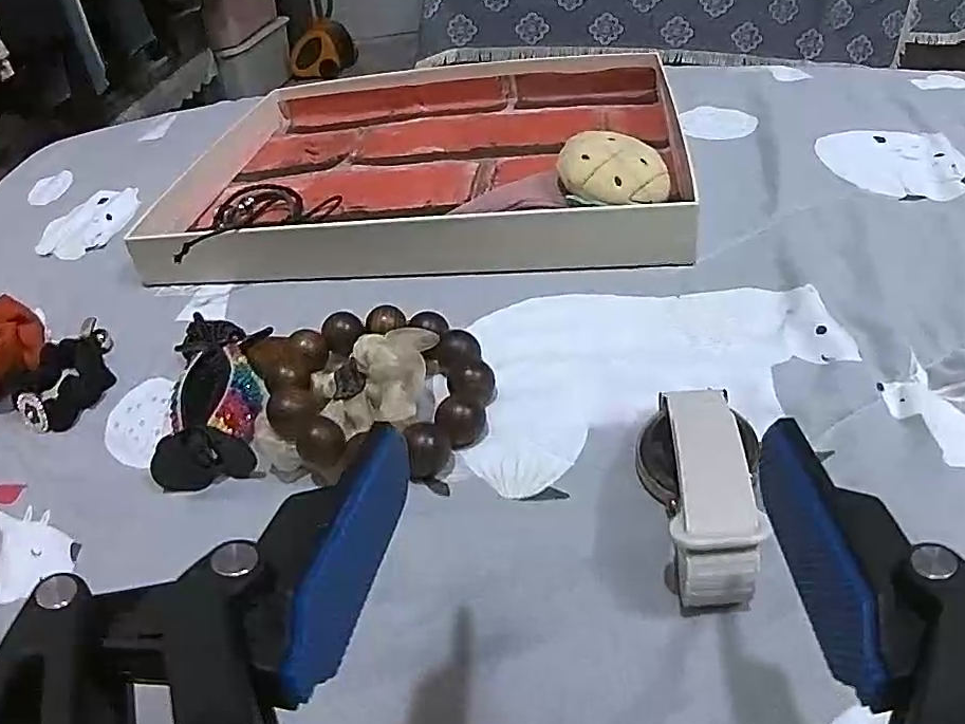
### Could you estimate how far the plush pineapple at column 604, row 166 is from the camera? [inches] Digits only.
12.7

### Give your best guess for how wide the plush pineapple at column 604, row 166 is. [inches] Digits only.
2.2

